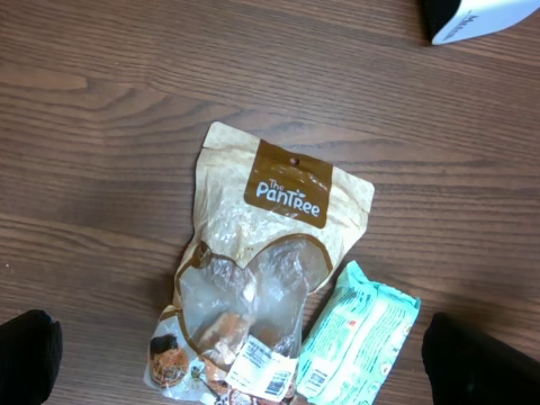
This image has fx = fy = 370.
### If a cursor that belongs on the teal packet near (360, 331) sat on the white barcode scanner instead, which way would it be off, left or right?
Right.

### If the gripper were directly over the teal packet near (360, 331) but should be over the white barcode scanner, which way should it shift to correct the error, right or left?
Right.

### Which of the white barcode scanner or the teal packet near (360, 331) has the larger y coordinate if y increases upward in the image?
The white barcode scanner.

### Reading the picture as a north-up map, is the teal packet near (360, 331) further south than the white barcode scanner?
Yes.

